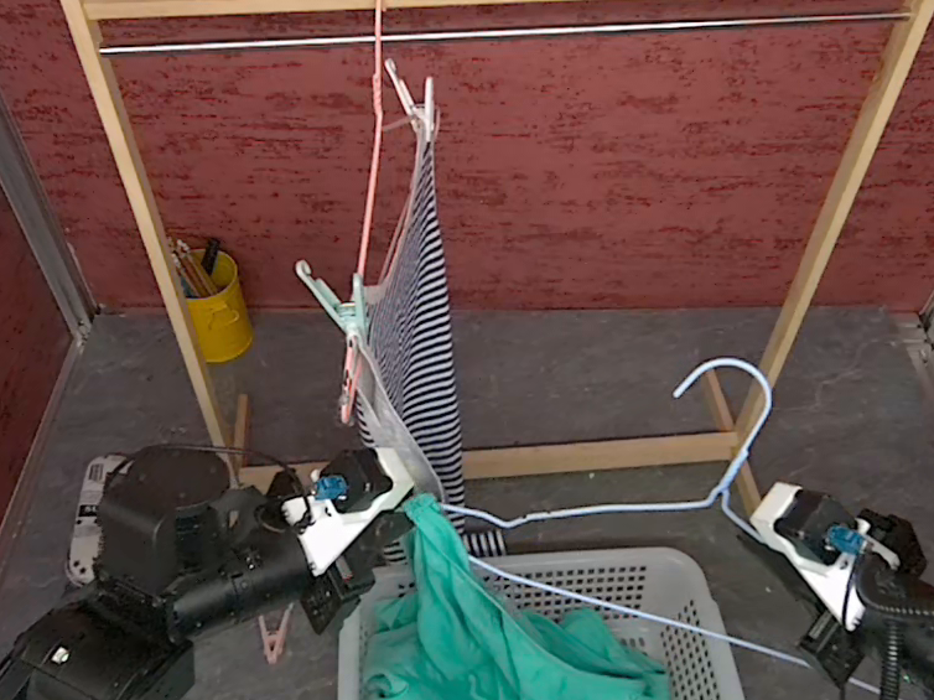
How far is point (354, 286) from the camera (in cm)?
58.7
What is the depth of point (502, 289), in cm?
123.5
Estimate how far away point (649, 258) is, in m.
1.185
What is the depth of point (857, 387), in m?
1.167
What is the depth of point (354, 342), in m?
0.614
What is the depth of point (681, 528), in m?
1.022
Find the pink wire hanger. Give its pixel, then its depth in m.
(348, 384), 0.595 m
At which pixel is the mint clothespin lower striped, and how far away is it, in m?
(352, 316), 0.607 m
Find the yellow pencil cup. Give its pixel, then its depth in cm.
(223, 333), 112.3 cm
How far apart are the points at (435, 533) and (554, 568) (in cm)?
27.1
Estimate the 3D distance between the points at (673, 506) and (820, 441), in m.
0.585
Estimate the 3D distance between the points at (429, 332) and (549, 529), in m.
0.278
